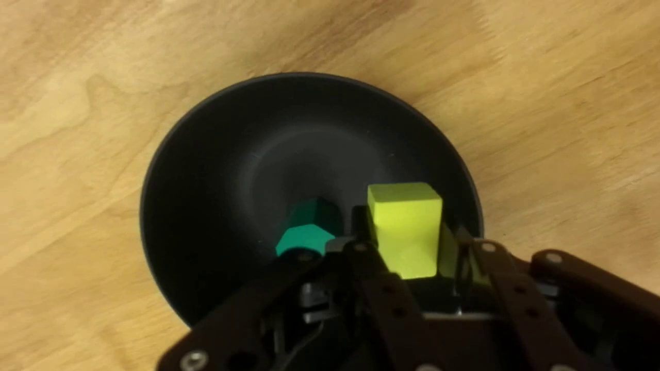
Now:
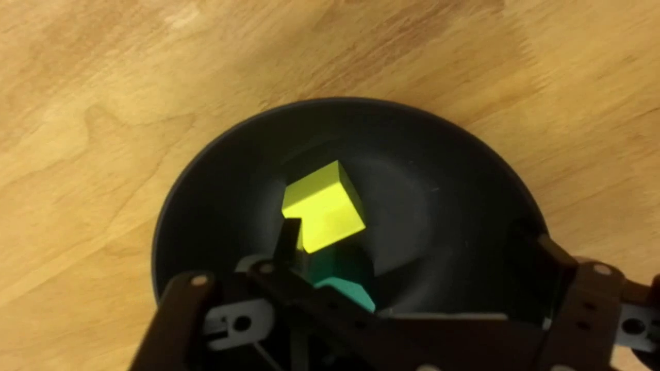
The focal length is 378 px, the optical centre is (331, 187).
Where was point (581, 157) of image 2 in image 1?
[535, 122]
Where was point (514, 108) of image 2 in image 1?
[475, 78]
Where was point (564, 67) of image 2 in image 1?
[519, 40]
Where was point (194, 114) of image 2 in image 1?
[187, 83]
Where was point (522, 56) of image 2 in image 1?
[481, 30]
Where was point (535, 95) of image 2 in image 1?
[493, 65]
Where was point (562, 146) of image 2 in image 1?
[517, 112]
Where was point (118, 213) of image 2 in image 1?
[119, 176]
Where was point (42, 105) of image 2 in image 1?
[45, 76]
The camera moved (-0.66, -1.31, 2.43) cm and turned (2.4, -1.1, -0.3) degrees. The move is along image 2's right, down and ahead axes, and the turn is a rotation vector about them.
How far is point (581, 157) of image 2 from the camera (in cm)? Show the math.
Match in image 1: (535, 122)
Lens distortion: small
Corrected for the turn = (535, 122) rotated by (-2.4, 1.1, 0.3) degrees = (543, 139)
Disparity in x = 543 - 581 = -38 px
Pixels from centre = 543 - 331 = 212 px
Depth = (focal length * move right - pixels from centre * move ahead) / disparity = (378 * (-0.66) - 212 * 2.43) / (-38) = (-249.48 - 515.16) / (-38) = -764.64 / (-38) = 20.1 cm
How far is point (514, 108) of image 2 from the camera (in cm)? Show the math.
Match in image 1: (475, 78)
Lens distortion: small
Corrected for the turn = (475, 78) rotated by (-2.4, 1.1, 0.3) degrees = (482, 95)
Disparity in x = 482 - 514 = -32 px
Pixels from centre = 482 - 331 = 151 px
Depth = (focal length * move right - pixels from centre * move ahead) / disparity = (378 * (-0.66) - 151 * 2.43) / (-32) = (-249.48 - 366.93) / (-32) = -616.41 / (-32) = 19.3 cm
